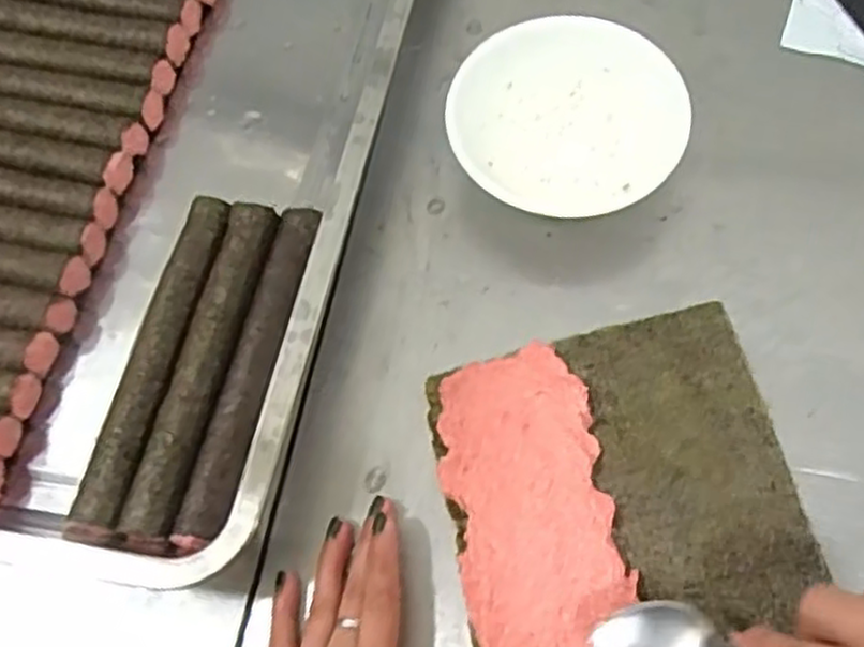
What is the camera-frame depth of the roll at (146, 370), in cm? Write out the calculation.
Edge pixels: (212, 198), (84, 541)
True size across the line of sight ≈ 21.2 cm
Size in pixels = √((212 - 84)² + (541 - 198)²) = 366 px
Focal length ≈ 810 px
Distance = focal length · true size / size in pixels = 810 · 21.2 / 366 = 46.9 cm
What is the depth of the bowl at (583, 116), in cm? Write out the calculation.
Edge pixels: (444, 116), (692, 116)
True size across the line of sight ≈ 16.0 cm
Size in pixels = 692 - 444 = 248 px
Distance = focal length · true size / size in pixels = 810 · 16.0 / 248 = 52.3 cm
